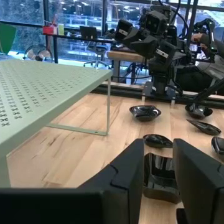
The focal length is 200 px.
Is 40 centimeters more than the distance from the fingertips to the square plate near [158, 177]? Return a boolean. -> true
